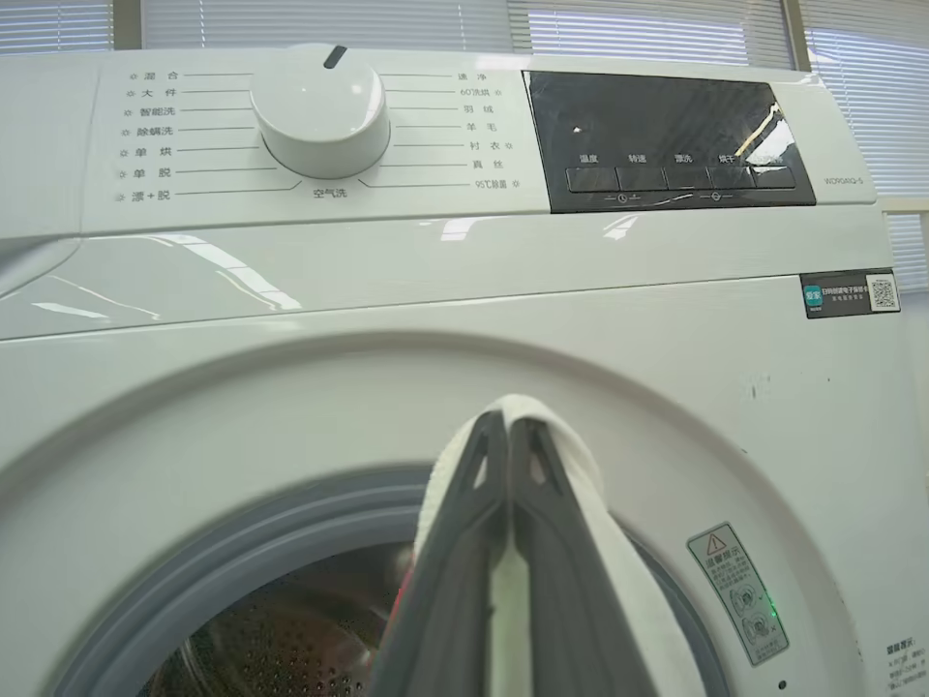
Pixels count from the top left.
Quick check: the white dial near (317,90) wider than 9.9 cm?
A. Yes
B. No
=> B.
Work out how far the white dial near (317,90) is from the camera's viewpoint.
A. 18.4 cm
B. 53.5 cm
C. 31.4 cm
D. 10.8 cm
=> A.
